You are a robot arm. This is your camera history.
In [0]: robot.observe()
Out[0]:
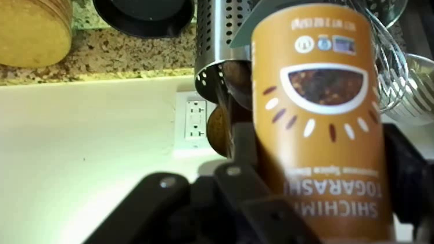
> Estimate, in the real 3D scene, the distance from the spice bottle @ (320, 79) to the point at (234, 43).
approx 274 millimeters
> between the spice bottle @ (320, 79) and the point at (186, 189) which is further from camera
The spice bottle @ (320, 79) is deeper.
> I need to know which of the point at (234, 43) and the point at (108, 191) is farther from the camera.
It's the point at (108, 191).
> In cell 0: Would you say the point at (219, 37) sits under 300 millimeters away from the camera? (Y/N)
N
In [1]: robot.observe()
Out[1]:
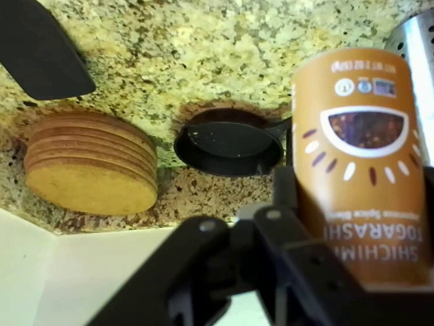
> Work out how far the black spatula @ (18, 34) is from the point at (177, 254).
Roughly 468 millimeters.
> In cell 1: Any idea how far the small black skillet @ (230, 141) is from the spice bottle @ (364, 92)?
About 520 millimeters, straight-line.
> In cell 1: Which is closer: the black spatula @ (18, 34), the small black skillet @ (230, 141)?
The closer one is the black spatula.
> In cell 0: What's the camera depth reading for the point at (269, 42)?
About 156 millimeters.
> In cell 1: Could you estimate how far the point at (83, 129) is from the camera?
614 millimeters from the camera.
